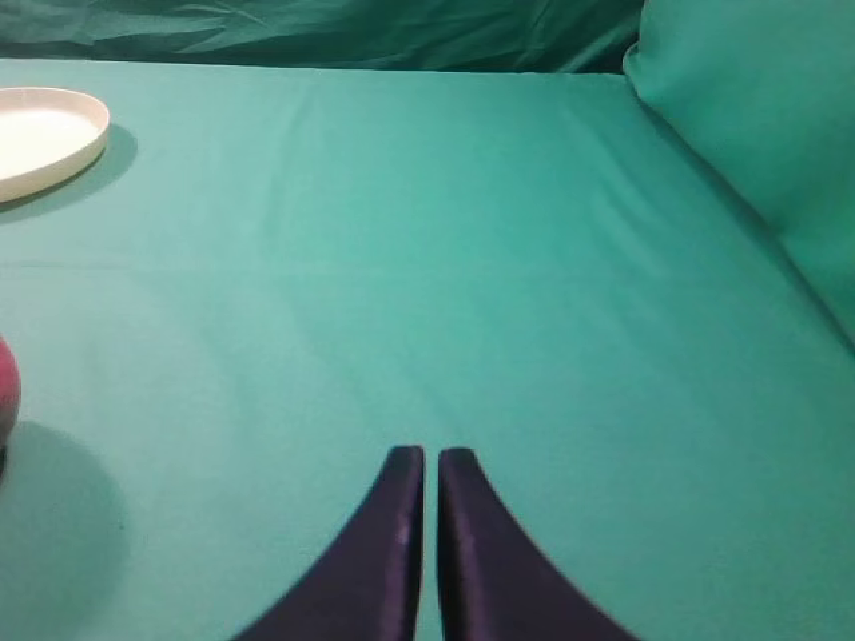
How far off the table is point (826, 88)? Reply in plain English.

Its height is 97 millimetres.

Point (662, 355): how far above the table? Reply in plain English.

It's 0 millimetres up.

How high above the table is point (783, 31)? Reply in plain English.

Its height is 111 millimetres.

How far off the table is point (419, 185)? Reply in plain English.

It's 0 millimetres up.

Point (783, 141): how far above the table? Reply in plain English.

Its height is 59 millimetres.

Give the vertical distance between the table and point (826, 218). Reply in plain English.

Its height is 41 millimetres.

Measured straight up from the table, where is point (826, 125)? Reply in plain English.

It's 82 millimetres up.

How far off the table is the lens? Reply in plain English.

The camera is at 230 millimetres.

